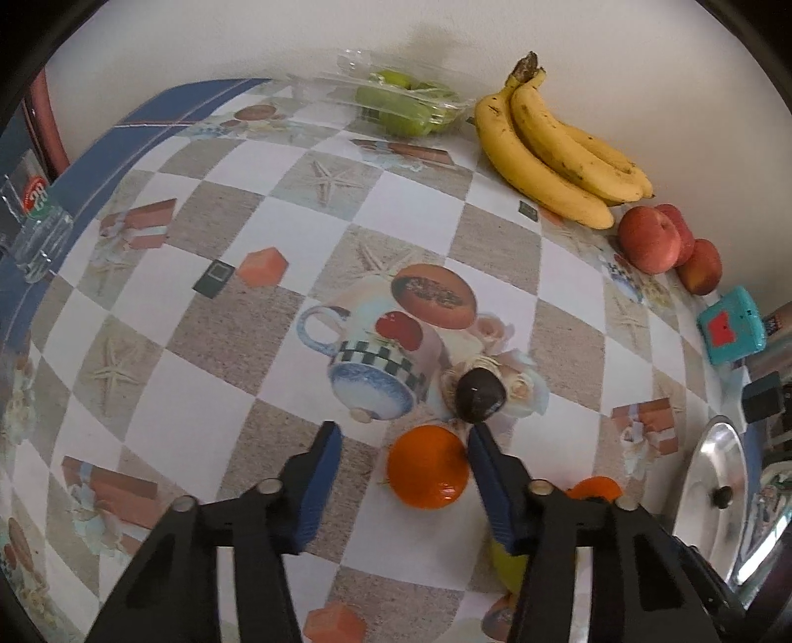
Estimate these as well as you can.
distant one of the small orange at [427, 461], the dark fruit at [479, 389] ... the dark fruit
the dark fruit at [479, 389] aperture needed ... 0.026 m
